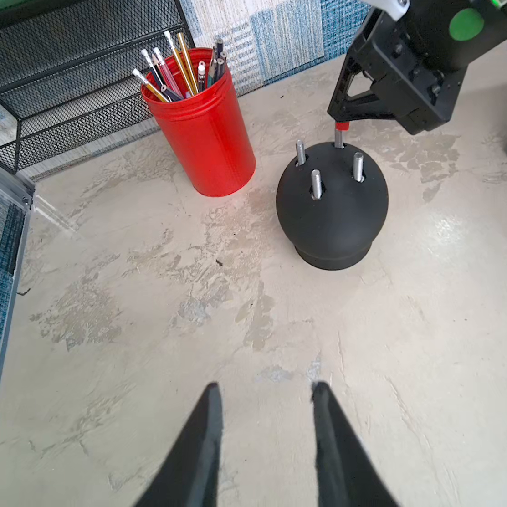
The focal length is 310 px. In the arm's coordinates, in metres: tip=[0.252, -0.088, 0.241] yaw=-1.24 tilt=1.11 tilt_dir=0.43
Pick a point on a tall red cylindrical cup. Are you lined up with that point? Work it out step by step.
Tall red cylindrical cup: pixel (205, 135)
Spot straight below the gripper: (319, 441)
Offset right in the picture: about -0.100 m
Offset up in the picture: about 0.284 m
Picture right, in the arm's axes = (cos(yaw), sin(yaw)) = (cos(-1.24), sin(-1.24)) = (0.325, -0.946)
Picture up, in the arm's axes = (-sin(yaw), cos(yaw)) = (0.946, 0.325)
Move = offset right * picture right + offset up * picture up = -0.100 * (0.325, -0.946) + 0.284 * (0.946, 0.325) = (0.236, 0.187) m
Target = tip + move = (0.252, -0.088) + (0.236, 0.187) = (0.488, 0.099) m
Length of the move = sqrt(0.236^2 + 0.187^2) = 0.301 m
Lined up (within 0.02 m)? 0.301 >= 0.02, so no
